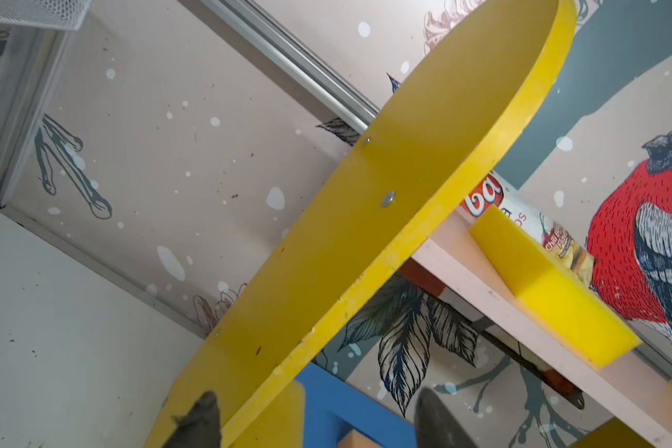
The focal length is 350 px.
From the jaws, how far left or right is the small yellow block seen at x=546, y=288? Use cm. Digits only. Positive means left. Answer: -12.6
Along the viewing direction, how far away is the small yellow block seen at x=546, y=288? Use cm. Digits only. Answer: 18.8
